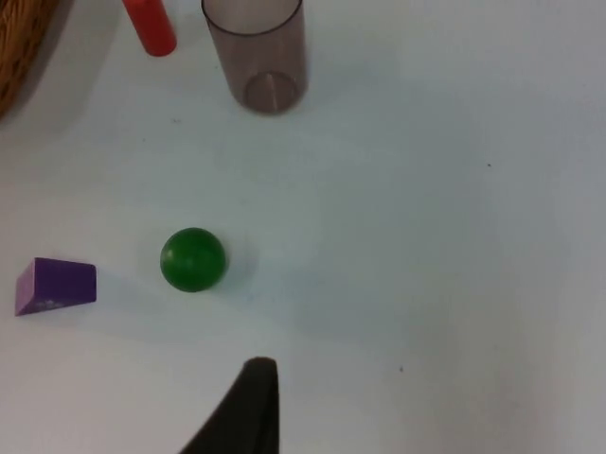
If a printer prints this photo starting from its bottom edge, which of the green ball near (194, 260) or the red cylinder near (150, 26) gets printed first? the green ball
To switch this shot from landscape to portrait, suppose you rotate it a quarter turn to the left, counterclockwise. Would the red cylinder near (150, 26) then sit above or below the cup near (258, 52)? below
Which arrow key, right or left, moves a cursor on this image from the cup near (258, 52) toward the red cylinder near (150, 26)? left
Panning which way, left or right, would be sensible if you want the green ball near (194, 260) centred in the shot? left
